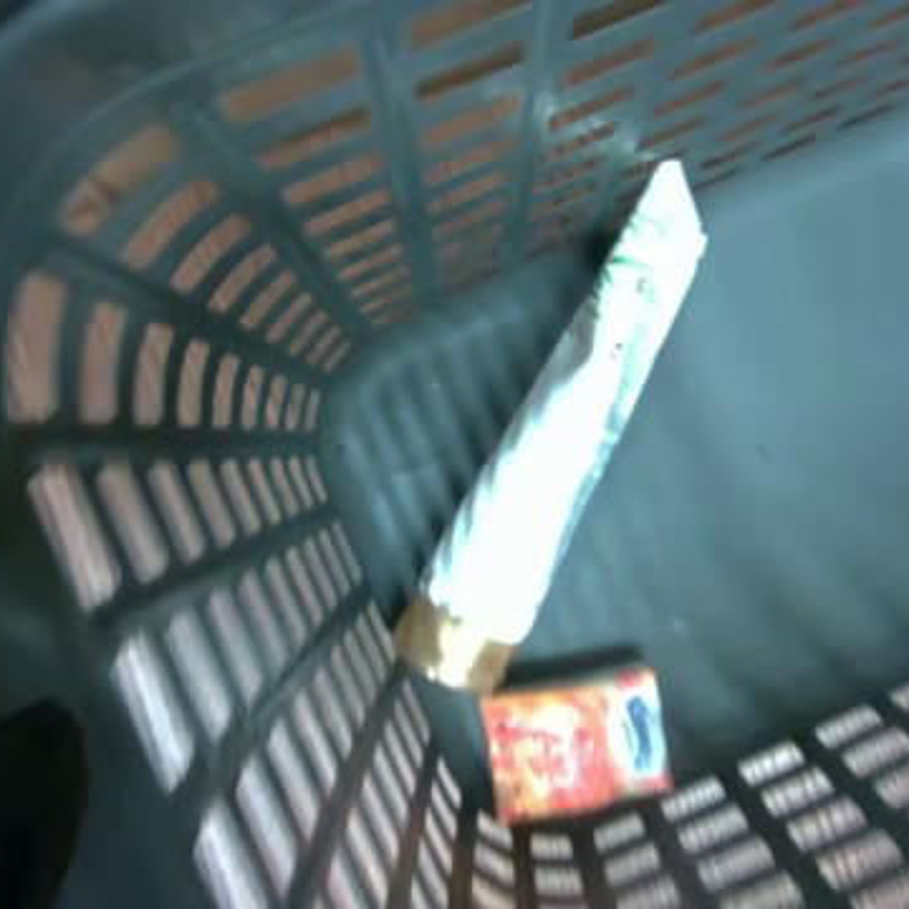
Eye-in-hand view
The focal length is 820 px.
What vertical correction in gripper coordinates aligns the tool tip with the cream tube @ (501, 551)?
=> Down 9.6cm
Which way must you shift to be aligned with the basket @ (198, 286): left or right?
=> Left
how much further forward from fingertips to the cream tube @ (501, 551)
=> Approx. 19.1cm
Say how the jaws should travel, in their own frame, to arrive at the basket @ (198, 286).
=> Left 7.2cm; up 2.2cm; forward 12.6cm
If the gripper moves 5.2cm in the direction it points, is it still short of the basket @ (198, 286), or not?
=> Yes
